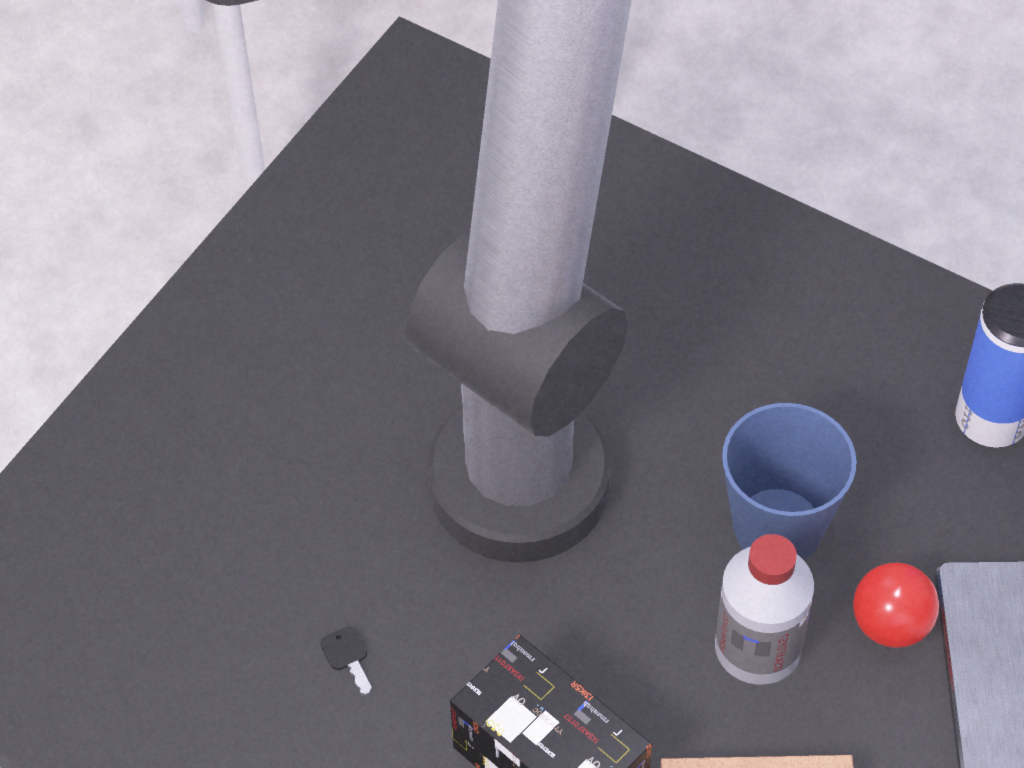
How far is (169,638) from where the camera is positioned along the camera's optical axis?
161.3 centimetres

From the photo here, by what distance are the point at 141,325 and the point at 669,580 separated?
0.44 metres

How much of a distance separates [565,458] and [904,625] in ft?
0.83

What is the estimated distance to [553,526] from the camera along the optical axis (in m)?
1.62

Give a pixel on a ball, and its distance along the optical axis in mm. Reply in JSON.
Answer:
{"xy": [896, 605], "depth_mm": 1561}

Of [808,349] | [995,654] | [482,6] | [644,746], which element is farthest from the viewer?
[482,6]

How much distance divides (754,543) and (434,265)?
270 millimetres

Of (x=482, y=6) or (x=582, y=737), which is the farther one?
(x=482, y=6)

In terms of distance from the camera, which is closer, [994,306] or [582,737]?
[582,737]

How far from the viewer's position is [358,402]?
5.644 ft

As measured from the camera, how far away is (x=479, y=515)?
1.62m

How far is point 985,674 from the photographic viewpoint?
5.176 feet

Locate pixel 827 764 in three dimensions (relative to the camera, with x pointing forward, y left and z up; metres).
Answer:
(1.525, -0.203, -0.245)

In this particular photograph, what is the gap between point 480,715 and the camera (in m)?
1.50

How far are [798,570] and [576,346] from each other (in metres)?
0.21

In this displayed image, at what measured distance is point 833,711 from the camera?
1.58 meters

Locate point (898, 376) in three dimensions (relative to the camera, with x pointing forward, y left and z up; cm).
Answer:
(172.8, -28.2, 0.5)

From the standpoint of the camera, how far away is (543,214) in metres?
1.39

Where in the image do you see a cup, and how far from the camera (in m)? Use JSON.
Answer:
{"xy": [786, 474], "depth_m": 1.658}
